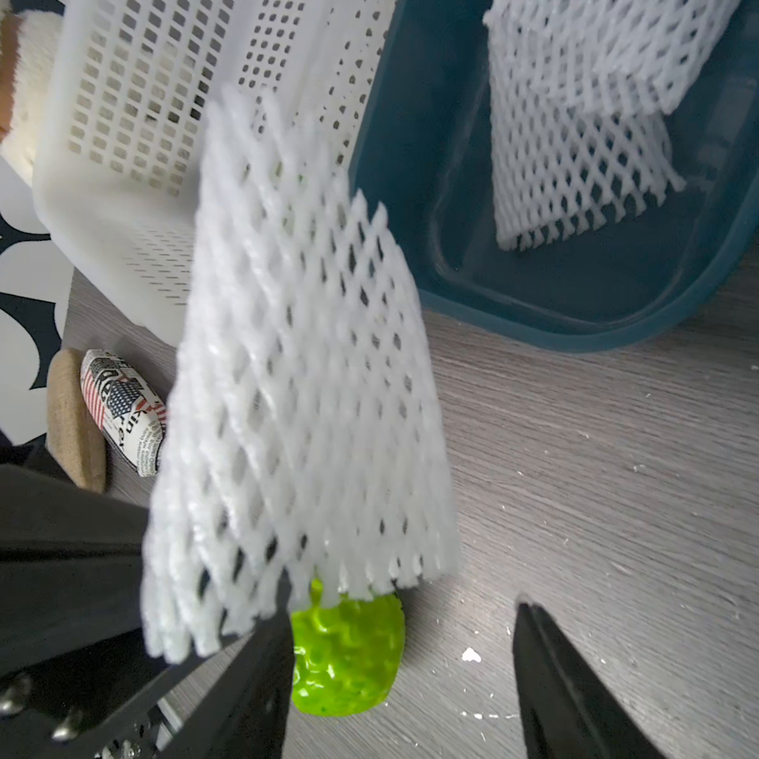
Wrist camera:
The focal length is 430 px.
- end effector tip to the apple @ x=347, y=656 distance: 5 inches
